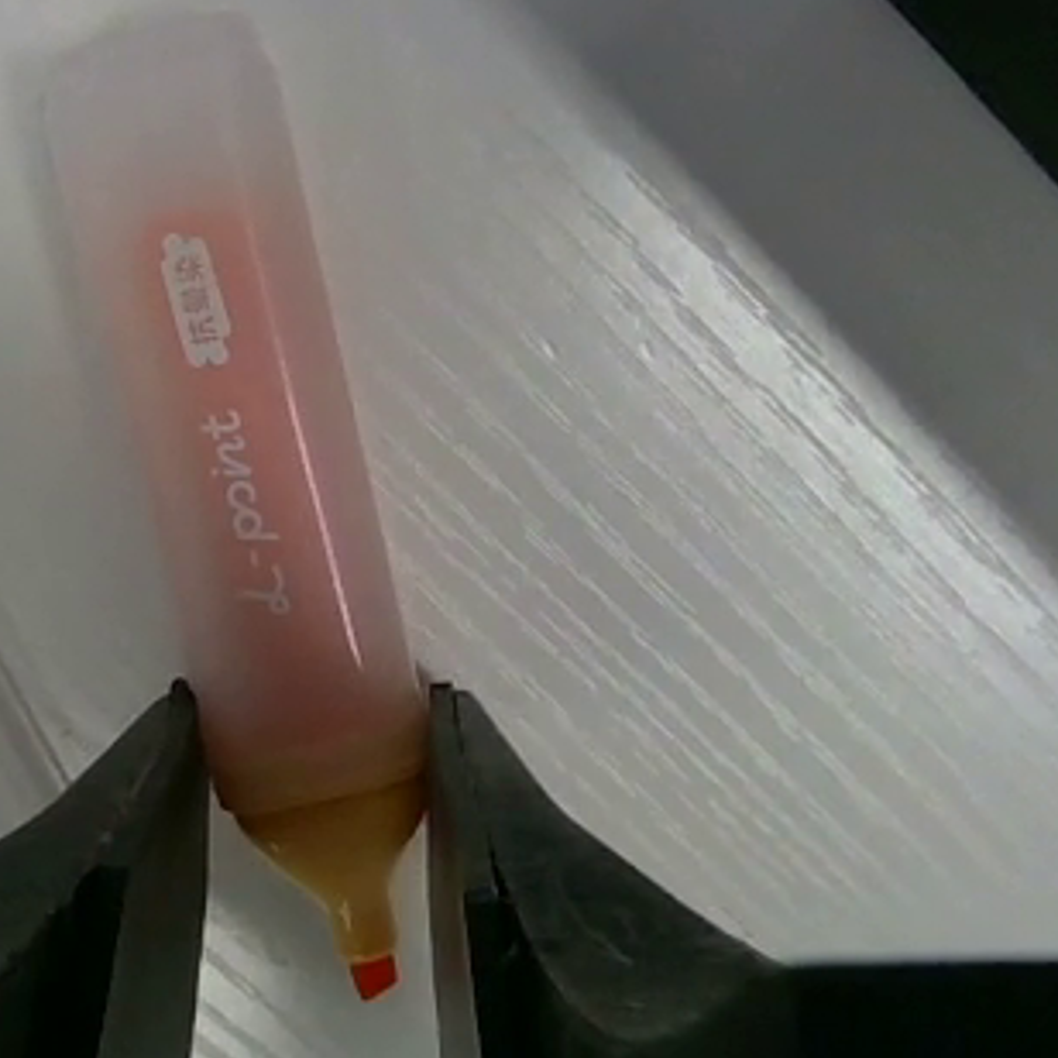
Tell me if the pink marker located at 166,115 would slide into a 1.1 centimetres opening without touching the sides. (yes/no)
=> No
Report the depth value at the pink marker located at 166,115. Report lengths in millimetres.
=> Somewhere near 138 millimetres.
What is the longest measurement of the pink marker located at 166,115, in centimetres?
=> Best guess, 10.9 centimetres.
